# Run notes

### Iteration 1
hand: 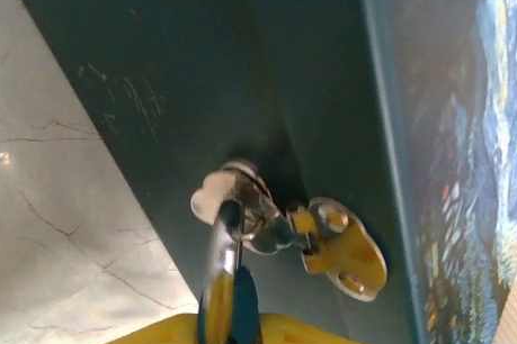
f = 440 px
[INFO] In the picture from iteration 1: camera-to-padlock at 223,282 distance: 72 mm

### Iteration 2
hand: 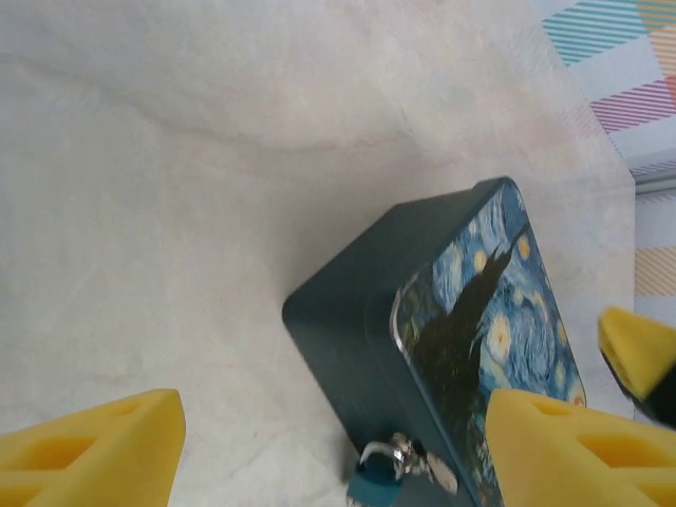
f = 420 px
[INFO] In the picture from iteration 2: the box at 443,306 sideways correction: right 46 mm
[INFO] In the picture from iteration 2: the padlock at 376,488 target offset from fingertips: right 22 mm; down 122 mm; forward 65 mm
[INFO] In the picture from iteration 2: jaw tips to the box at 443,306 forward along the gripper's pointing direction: 77 mm
